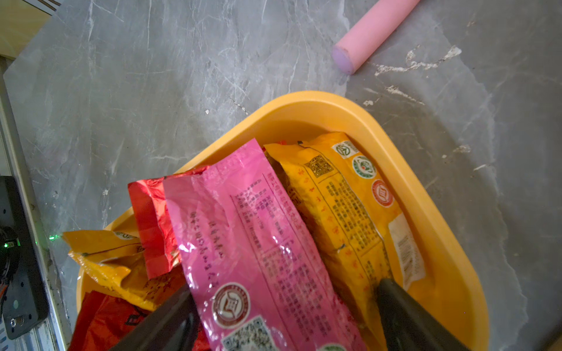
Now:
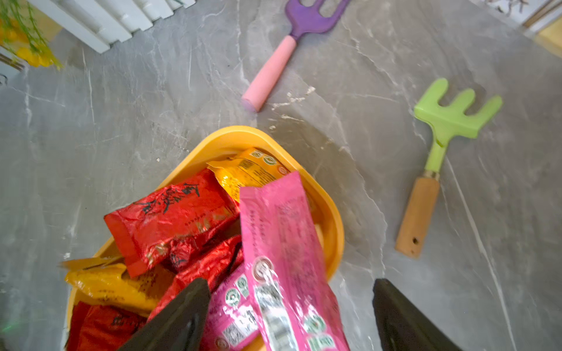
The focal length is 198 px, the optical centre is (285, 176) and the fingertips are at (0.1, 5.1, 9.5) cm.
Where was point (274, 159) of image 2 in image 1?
[372, 166]
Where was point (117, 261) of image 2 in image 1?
[130, 249]
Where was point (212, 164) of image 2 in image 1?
[271, 149]
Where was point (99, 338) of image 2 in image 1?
[101, 340]
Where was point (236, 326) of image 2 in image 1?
out of view
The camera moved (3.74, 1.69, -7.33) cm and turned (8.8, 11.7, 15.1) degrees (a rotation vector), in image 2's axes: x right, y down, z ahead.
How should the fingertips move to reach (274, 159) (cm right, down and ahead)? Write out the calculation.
Match in image 1: (372, 166)
Lens distortion: small
Corrected for the turn = (372, 166) rotated by (-8.8, -11.7, -15.1) degrees = (326, 180)
Shift in x = 326 - 274 = 52 px
Pixels from centre = 326 - 285 = 41 px
Depth = (focal length · move right - pixels from centre · move ahead) / shift = (198 · 3.74 - 41 · (-7.33)) / 52 = (740.52 - (-300.53)) / 52 = 1041.05 / 52 = 20.0 cm
Right of the camera = (x - centre x) · depth / focal length = (274 - 285) · 20.0 / 198 = -1.1 cm
Down from the camera = (y - centre y) · depth / focal length = (159 - 176) · 20.0 / 198 = -1.7 cm
Offset = (right, down, depth) - fingertips = (-1.1, -1.7, 20.0) - (0.1, 5.1, 9.5) = (-1.2, -6.8, 10.5) cm
Between the fingers? no
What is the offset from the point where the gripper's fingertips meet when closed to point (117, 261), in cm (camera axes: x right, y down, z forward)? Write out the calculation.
Match in image 1: (130, 249)
Lens distortion: small
Corrected for the turn = (130, 249) rotated by (-8.8, -11.7, -15.1) degrees = (69, 366)
Shift in y = 366 - 261 = 105 px
Pixels from centre = 366 - 176 = 190 px
Depth = (focal length · move down - pixels from centre · move ahead) / shift = (198 · 1.69 - 190 · (-7.33)) / 105 = (334.62 - (-1392.7)) / 105 = 1727.32 / 105 = 16.5 cm
Right of the camera ≈ -14.1 cm
Down from the camera ≈ 6.6 cm
Offset = (right, down, depth) - fingertips = (-14.1, 6.6, 16.5) - (0.1, 5.1, 9.5) = (-14.2, 1.5, 7.0) cm
Between the fingers? no
